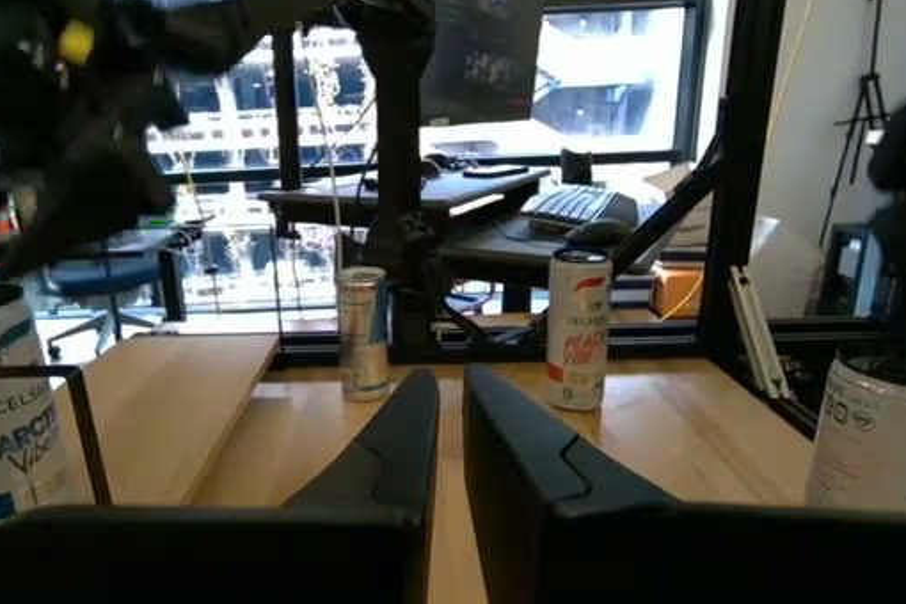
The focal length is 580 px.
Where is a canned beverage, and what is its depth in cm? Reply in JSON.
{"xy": [365, 366], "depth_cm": 59.7}
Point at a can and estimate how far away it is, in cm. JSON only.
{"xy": [574, 349], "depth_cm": 54.8}
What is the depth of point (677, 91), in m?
3.284
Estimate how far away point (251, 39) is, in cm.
45.4
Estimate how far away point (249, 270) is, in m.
3.273
